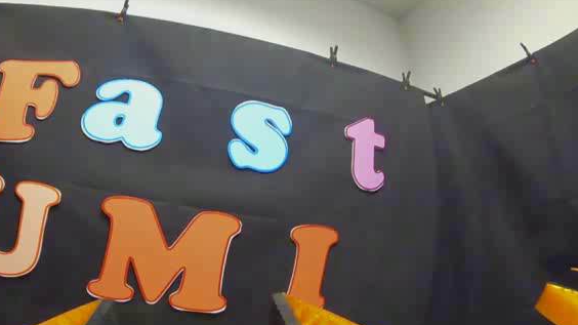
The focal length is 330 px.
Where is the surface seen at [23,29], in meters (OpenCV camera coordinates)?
(-0.971, -0.602, 0.845)

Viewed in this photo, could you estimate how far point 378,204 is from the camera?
1008 mm

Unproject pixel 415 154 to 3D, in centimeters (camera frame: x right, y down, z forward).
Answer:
(47.2, -2.9, 114.5)

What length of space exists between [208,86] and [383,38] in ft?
7.27

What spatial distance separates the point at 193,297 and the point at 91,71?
0.85 meters

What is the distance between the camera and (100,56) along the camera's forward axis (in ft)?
3.01

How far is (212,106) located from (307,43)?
160.4 cm

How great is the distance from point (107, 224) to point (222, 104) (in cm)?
53.0

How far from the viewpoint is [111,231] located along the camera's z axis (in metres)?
0.70

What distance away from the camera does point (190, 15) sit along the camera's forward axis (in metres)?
2.00

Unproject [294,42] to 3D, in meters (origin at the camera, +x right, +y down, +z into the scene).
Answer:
(0.086, -0.975, 2.253)

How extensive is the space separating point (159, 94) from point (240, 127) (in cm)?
27.7

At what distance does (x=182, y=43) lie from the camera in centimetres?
106.6

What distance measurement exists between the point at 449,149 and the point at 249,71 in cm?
80.7

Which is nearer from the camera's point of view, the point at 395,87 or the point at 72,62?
the point at 72,62

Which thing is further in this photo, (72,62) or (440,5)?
(440,5)

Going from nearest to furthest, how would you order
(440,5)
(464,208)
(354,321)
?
(354,321)
(464,208)
(440,5)

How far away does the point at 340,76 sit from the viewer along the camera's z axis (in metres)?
1.23

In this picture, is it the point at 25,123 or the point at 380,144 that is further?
the point at 380,144

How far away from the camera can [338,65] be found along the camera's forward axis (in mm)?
1265

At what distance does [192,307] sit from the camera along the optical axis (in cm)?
72.1

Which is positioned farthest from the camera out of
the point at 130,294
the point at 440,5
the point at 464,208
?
the point at 440,5

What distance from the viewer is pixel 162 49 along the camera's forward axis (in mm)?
1020
